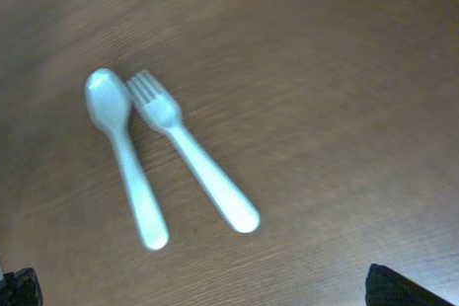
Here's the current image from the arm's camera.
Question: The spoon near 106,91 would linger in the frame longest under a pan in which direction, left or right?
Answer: Left

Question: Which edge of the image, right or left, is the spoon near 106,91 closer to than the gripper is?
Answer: Left

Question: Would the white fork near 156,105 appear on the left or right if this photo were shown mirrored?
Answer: Right

